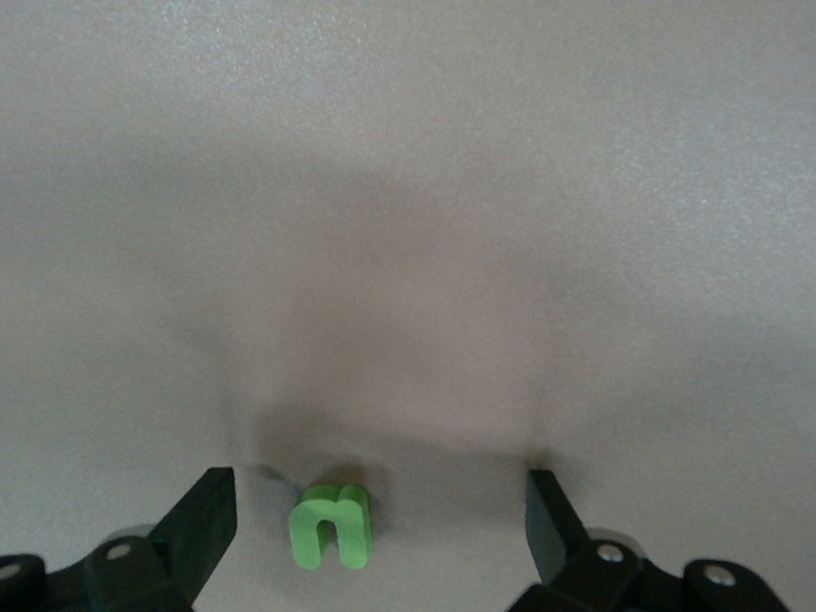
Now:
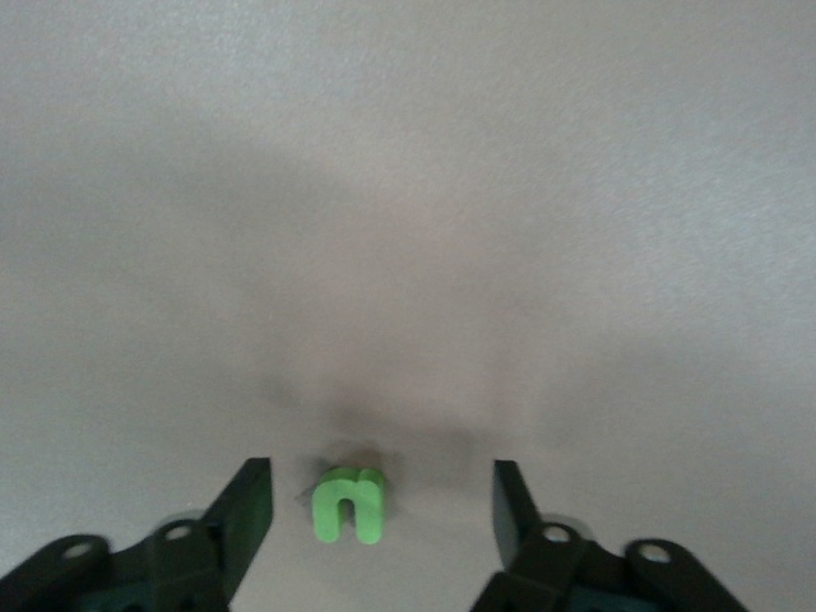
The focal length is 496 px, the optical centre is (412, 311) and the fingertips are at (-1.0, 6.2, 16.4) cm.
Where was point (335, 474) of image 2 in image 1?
[314, 493]
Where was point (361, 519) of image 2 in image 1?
[344, 542]
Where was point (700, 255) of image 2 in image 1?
[743, 229]
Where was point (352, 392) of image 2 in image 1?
[335, 401]
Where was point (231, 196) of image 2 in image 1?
[195, 192]
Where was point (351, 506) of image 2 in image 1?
[332, 528]
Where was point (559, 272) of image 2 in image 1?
[575, 257]
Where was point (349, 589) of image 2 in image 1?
out of view
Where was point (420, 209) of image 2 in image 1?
[410, 193]
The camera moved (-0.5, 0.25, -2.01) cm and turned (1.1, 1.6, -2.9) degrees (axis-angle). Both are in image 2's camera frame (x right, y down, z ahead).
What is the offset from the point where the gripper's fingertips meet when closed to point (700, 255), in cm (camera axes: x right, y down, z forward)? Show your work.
Same point in image 1: (743, 229)
Lens distortion: small
Without the rotation = (743, 229) rotated by (-1.1, -1.6, 2.9) degrees = (726, 256)
Shift in x = 726 - 700 = 26 px
Pixels from centre = 726 - 412 = 314 px
Depth = (focal length * move right - pixels from centre * move ahead) / shift = (496 * (-0.5) - 314 * (-2.01)) / 26 = (-248 - (-631.14)) / 26 = 383.14 / 26 = 14.7 cm
Right of the camera = (x - centre x) * depth / focal length = (700 - 412) * 14.7 / 496 = 8.5 cm
Down from the camera = (y - centre y) * depth / focal length = (255 - 311) * 14.7 / 496 = -1.7 cm
Offset = (right, down, depth) - fingertips = (8.5, -1.7, 14.7) - (-1.0, 6.2, 16.4) = (9.5, -7.9, -1.7) cm
Would closing now pinch that exact spot? no
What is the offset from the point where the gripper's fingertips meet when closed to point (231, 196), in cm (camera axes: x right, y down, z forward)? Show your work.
Same point in image 1: (195, 192)
Lens distortion: small
Without the rotation = (195, 192) rotated by (-1.1, -1.6, 2.9) degrees = (186, 189)
Shift in x = 186 - 231 = -45 px
Pixels from centre = 186 - 412 = -226 px
Depth = (focal length * move right - pixels from centre * move ahead) / shift = (496 * (-0.5) - (-226) * (-2.01)) / (-45) = (-248 - 454.26) / (-45) = -702.26 / (-45) = 15.6 cm
Right of the camera = (x - centre x) * depth / focal length = (231 - 412) * 15.6 / 496 = -5.7 cm
Down from the camera = (y - centre y) * depth / focal length = (196 - 311) * 15.6 / 496 = -3.6 cm
Offset = (right, down, depth) - fingertips = (-5.7, -3.6, 15.6) - (-1.0, 6.2, 16.4) = (-4.7, -9.8, -0.8) cm
Would closing now pinch that exact spot? no
